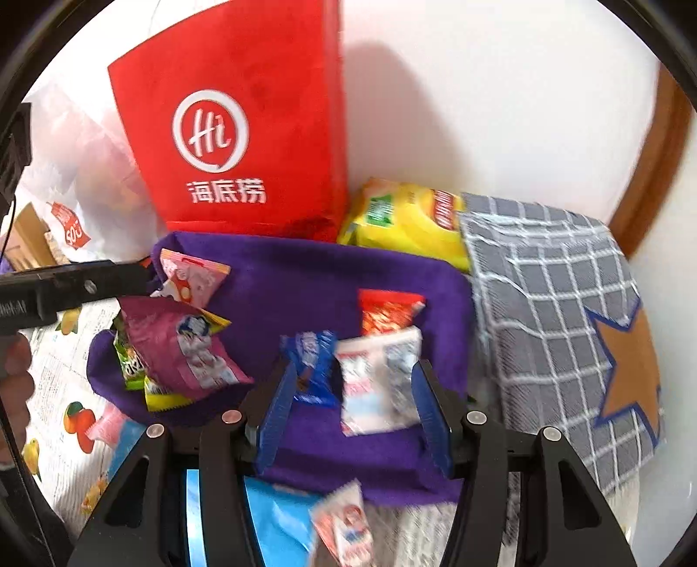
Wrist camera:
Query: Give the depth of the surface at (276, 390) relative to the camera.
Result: 9.0 centimeters
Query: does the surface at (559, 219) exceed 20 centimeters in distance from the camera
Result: yes
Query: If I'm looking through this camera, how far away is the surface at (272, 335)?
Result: 23.1 centimeters
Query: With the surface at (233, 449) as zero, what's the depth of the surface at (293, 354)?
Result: 14.0 centimeters
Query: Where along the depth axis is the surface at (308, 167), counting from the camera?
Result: 19.9 centimeters
